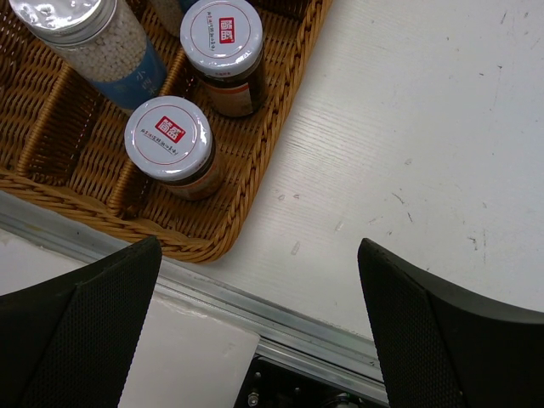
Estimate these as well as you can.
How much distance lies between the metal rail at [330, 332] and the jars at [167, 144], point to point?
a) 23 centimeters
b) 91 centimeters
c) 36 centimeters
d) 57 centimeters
a)
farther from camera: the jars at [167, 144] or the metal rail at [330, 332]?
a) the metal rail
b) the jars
a)
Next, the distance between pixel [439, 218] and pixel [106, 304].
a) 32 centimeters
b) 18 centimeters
a)
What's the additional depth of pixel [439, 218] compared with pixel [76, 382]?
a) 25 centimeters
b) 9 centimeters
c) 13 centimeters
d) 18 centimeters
a)
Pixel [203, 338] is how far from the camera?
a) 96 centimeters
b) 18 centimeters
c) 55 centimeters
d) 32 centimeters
d)
